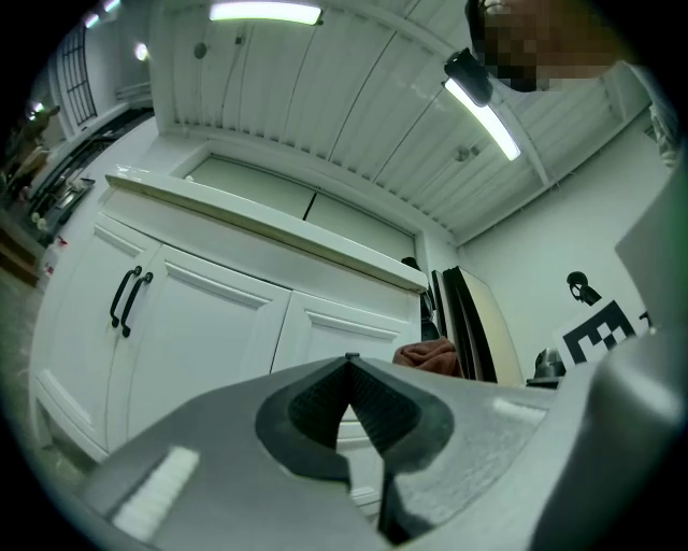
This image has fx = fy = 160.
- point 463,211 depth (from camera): 2210 mm
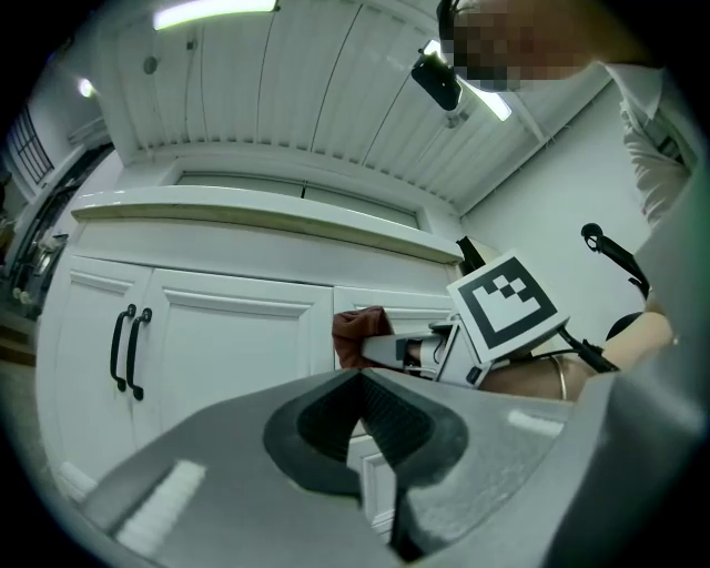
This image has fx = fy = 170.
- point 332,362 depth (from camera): 223 mm
